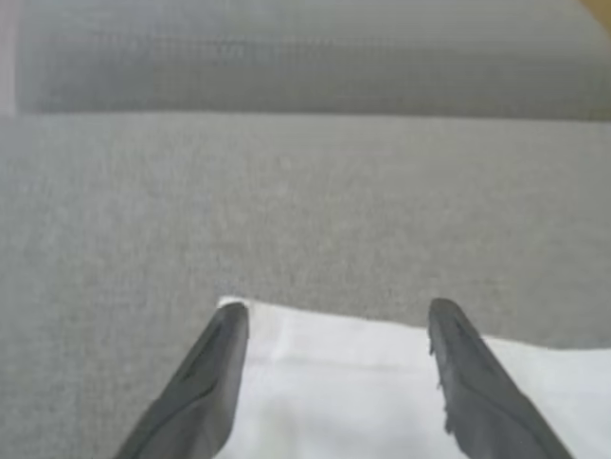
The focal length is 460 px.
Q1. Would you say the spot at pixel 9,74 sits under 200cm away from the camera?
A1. Yes

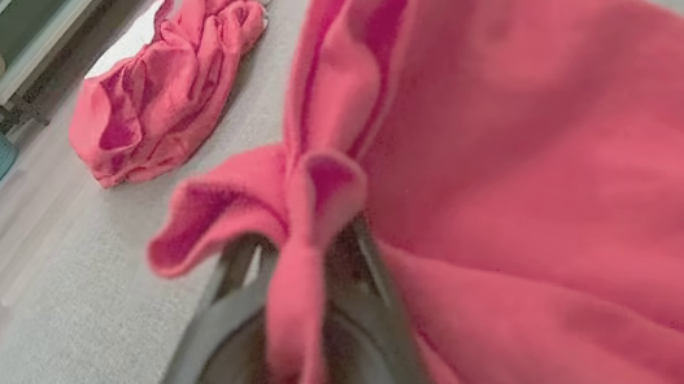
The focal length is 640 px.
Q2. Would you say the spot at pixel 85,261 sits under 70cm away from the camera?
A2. Yes

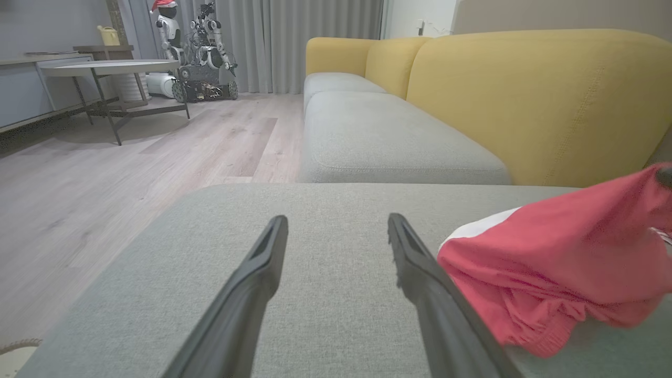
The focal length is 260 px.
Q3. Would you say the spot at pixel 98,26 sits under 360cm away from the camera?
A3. Yes

